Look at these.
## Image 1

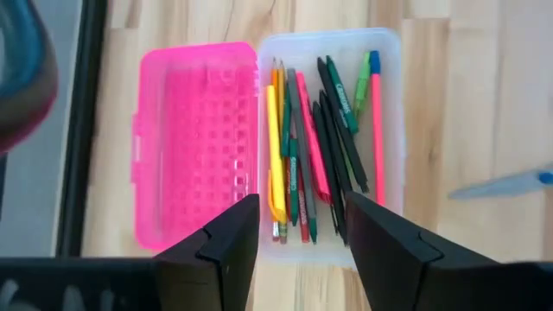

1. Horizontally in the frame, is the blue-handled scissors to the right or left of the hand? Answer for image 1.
Right.
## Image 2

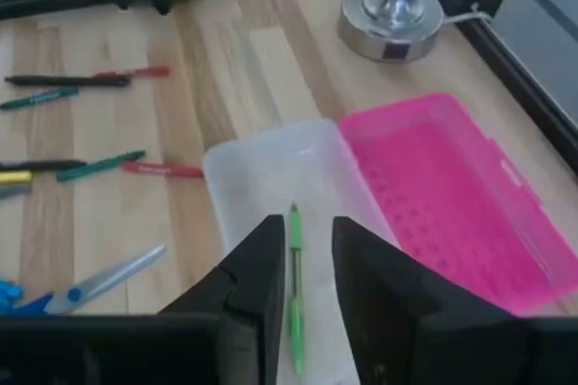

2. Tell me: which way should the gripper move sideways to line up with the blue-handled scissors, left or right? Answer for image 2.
Left.
